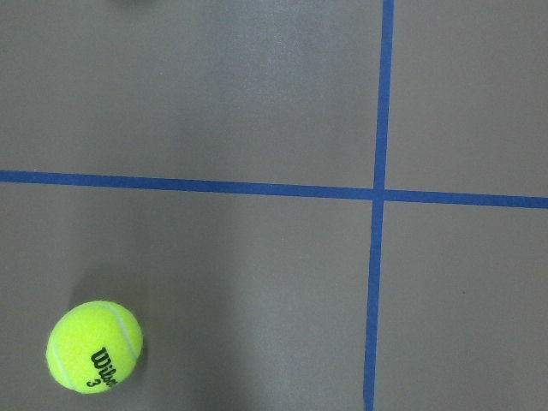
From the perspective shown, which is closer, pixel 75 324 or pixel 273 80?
pixel 75 324

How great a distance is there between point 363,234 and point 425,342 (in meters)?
0.113

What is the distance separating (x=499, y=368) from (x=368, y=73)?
11.50 inches

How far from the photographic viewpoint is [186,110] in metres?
0.350

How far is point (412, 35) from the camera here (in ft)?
1.161

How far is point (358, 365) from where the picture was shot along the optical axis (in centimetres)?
35.4

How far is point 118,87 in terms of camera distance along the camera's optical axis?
0.349 m

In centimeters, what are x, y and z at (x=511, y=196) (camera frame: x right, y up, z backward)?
(21.5, 0.7, -35.7)

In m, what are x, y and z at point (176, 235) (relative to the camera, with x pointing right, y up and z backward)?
(-0.086, -0.028, -0.350)

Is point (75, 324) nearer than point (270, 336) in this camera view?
Yes

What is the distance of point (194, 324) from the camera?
350 millimetres

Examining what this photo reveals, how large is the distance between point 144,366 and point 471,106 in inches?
14.69

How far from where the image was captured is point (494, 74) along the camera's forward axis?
0.356 metres

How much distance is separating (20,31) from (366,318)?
0.398 metres

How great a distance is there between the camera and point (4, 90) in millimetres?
346

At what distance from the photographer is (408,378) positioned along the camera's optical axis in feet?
1.163

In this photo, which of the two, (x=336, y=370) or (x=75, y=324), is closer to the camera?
(x=75, y=324)

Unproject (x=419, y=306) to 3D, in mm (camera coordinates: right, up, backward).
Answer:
(130, -92, -355)

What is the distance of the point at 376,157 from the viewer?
1.161 feet

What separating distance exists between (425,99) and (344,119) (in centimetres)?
7.5

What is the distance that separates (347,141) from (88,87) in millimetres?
234
